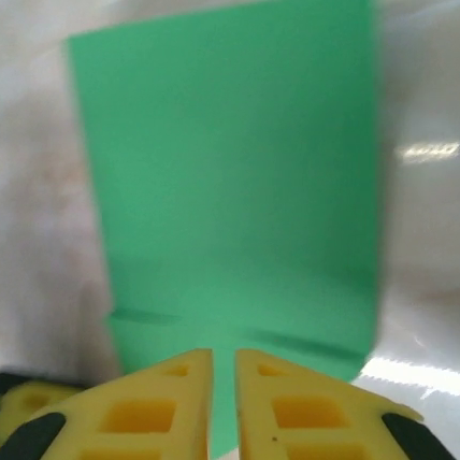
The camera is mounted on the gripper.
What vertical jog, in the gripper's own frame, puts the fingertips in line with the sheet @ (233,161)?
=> Up: 3.1 centimeters
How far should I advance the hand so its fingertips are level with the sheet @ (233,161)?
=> 4.9 centimeters
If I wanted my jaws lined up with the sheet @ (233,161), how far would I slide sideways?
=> Right: 0.3 centimeters
